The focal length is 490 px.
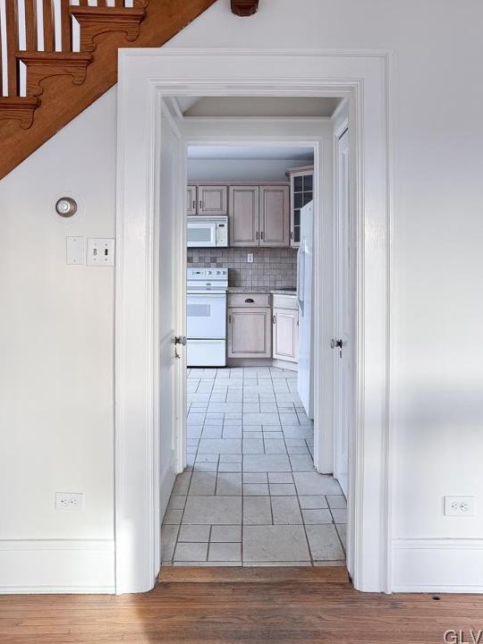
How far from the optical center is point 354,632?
1745 mm

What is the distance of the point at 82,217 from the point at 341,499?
2001 mm

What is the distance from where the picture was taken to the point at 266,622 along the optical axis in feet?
5.88

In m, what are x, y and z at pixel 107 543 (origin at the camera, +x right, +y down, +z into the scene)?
(-0.54, 0.89, 1.97)

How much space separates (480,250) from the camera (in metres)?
1.92

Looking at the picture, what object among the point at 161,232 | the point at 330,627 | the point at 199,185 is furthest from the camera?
the point at 199,185

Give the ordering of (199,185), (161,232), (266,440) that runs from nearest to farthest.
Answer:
(161,232), (266,440), (199,185)

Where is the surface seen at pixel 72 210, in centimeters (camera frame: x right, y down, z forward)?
(-66, -44, 191)

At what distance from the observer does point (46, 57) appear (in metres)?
1.85

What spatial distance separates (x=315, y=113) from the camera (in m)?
2.88

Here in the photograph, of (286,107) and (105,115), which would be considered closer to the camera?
(105,115)

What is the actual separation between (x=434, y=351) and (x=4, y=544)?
1.88 meters

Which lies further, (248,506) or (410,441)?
(248,506)

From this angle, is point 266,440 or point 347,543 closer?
point 347,543

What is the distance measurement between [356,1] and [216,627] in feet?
7.86

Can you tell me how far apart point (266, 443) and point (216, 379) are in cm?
210

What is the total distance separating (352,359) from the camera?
2014 millimetres

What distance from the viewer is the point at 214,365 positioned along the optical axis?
6.18 metres

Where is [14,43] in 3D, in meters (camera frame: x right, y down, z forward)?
(-0.90, -1.11, 1.92)

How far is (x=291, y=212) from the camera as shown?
6129mm

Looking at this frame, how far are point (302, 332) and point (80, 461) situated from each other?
2.52 m

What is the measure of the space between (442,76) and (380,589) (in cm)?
203

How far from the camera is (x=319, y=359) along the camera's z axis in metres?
3.03
